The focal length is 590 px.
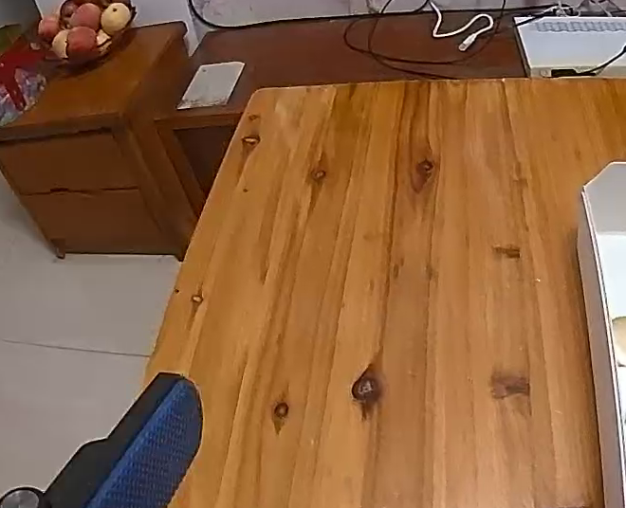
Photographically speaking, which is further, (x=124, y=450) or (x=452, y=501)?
(x=452, y=501)

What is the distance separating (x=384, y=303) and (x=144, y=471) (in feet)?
1.374

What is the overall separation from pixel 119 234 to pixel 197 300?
104.2 centimetres

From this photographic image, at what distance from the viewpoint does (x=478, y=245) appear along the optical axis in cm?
52.2

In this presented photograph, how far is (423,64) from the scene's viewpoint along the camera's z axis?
1237mm

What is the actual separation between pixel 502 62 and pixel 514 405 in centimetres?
98.1

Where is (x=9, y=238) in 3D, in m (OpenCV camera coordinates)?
(-1.005, -0.034, 1.728)

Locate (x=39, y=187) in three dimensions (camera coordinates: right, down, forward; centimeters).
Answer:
(-71.6, -15.7, 138.7)

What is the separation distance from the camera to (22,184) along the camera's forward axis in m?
1.384

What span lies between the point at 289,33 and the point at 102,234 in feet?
2.378

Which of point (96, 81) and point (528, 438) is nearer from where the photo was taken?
point (528, 438)

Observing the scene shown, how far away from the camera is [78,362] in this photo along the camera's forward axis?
1.370m

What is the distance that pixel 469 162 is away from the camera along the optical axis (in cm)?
59.3

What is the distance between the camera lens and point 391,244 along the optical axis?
0.543 meters

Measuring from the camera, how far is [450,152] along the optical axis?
612 millimetres

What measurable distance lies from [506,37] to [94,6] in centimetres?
99.2

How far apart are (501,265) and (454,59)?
0.863m

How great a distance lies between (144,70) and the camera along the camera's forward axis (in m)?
1.241

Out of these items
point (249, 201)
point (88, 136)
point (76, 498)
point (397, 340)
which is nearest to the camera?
point (76, 498)

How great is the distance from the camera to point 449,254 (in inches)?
20.52

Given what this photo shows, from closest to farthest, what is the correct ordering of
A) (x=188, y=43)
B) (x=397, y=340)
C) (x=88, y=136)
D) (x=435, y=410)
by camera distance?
1. (x=435, y=410)
2. (x=397, y=340)
3. (x=88, y=136)
4. (x=188, y=43)

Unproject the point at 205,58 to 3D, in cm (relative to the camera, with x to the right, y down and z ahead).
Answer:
(-29.6, -50.2, 145.4)
